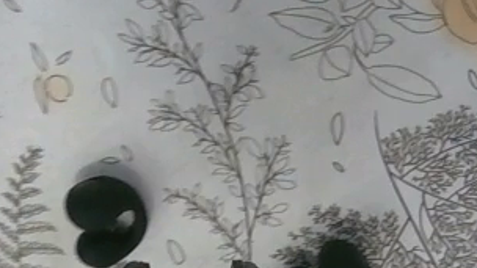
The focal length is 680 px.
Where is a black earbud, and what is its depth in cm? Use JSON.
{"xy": [105, 207], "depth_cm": 19.3}
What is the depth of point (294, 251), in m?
0.201
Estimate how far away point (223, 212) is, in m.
0.197
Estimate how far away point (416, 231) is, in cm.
19.6
